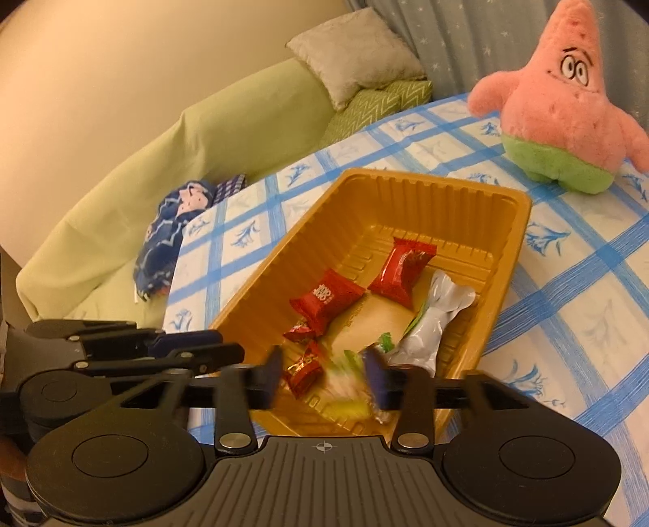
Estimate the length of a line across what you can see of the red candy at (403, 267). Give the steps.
Actual size ≈ 6.1 cm
Endpoints: (389, 298), (416, 241)
Apparent size = √((416 − 389)² + (298 − 241)²) = 63 px
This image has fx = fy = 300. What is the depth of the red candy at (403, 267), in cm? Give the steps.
Distance from the camera = focal length × actual size / apparent size = 300 × 6.1 / 63 = 29.0 cm
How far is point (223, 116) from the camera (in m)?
1.104
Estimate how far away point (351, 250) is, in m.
0.349
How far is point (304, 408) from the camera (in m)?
0.243
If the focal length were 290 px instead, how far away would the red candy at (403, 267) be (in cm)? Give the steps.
Distance from the camera = focal length × actual size / apparent size = 290 × 6.1 / 63 = 28.1 cm
